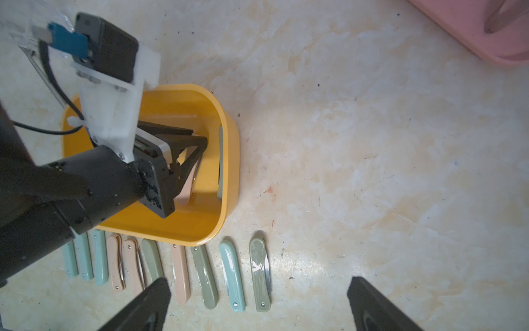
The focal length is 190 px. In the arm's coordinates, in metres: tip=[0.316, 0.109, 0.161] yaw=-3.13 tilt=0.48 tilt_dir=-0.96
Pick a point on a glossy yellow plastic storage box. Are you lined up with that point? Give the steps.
Glossy yellow plastic storage box: pixel (202, 119)
Going straight down, the gripper lands at: (294, 206)
Offset right in the image ≈ -0.128 m
Offset up in the image ≈ 0.106 m
Image right, in the arm's axes = (cos(yaw), sin(yaw)) = (cos(-3.13), sin(-3.13)) = (-1.000, -0.012)
Image up, in the arm's axes = (-sin(yaw), cos(yaw)) = (0.012, -1.000)
Move = offset right · image right + offset up · image up = -0.128 · (-1.000, -0.012) + 0.106 · (0.012, -1.000) = (0.129, -0.104) m
Goal = tip + move = (0.316, 0.109) + (0.129, -0.104) = (0.445, 0.005) m
Length of the move = √(0.129² + (-0.104)²) = 0.166 m
Lined up (within 0.02 m)? 0.166 ≥ 0.02, so no
